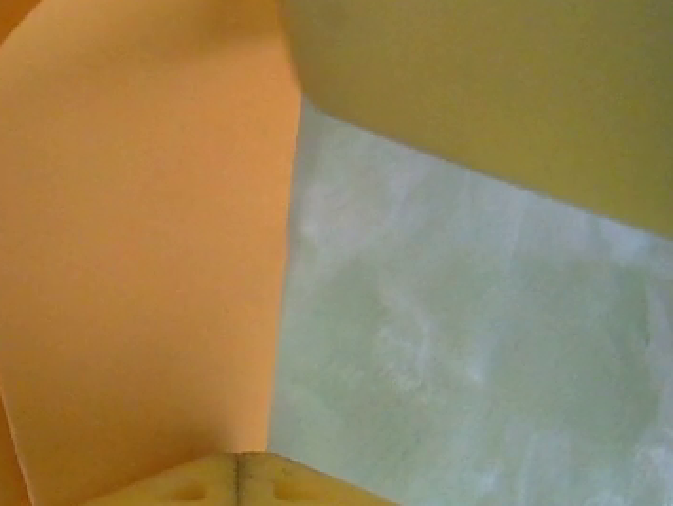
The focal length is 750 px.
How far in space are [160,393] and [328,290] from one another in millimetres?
35

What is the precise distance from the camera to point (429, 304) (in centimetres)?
12.9

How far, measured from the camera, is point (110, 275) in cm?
7.7

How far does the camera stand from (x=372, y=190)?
11.7cm

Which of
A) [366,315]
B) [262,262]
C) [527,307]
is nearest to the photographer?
[262,262]

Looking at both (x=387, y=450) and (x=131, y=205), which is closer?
(x=131, y=205)

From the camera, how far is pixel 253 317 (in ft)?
0.305

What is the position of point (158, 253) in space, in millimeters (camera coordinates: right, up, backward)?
(-20, 0, -80)

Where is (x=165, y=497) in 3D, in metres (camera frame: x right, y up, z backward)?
(-0.018, -0.026, -0.077)

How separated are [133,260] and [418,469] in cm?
7.1

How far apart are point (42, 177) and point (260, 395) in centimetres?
4.2

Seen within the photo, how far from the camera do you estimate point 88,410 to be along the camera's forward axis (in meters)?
0.077

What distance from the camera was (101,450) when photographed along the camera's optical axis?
0.260 feet

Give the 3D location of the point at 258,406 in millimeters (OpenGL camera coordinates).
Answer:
(-10, -20, -97)

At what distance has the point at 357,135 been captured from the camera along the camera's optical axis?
0.114 m

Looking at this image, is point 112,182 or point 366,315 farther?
point 366,315

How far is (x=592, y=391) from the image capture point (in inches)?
6.93

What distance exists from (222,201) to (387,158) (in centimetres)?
4.1

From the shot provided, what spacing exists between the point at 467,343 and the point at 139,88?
0.083 meters

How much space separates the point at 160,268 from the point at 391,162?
51mm

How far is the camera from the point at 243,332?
9.2 cm

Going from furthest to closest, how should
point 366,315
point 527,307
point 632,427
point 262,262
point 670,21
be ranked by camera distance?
point 632,427 > point 527,307 > point 366,315 > point 262,262 > point 670,21

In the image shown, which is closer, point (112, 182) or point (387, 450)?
point (112, 182)
